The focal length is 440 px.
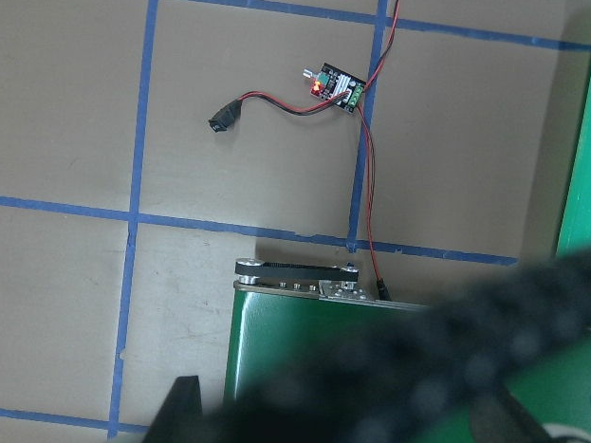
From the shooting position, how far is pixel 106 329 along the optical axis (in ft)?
1.591

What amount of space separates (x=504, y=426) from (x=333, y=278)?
12.53 inches

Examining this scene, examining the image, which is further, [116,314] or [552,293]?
[116,314]

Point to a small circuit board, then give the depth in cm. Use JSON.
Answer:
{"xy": [337, 87], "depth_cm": 46.2}

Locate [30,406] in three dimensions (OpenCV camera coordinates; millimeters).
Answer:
(-297, 208, 490)

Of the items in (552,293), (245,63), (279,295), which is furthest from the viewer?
(245,63)

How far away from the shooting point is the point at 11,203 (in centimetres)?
47.4

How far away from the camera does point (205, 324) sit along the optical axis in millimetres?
485

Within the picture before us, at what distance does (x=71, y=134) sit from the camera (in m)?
0.470

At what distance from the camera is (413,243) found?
48.1 cm

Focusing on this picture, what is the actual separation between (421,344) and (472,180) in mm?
371

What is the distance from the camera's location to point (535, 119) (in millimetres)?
473

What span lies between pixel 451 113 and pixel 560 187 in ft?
0.476

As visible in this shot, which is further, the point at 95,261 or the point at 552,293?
the point at 95,261

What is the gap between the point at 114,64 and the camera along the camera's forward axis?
46.5 centimetres

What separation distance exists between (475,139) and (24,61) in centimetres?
48.7

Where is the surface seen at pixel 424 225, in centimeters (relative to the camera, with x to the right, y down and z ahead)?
(14.1, 0.4, 48.0)

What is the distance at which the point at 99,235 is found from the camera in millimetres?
477
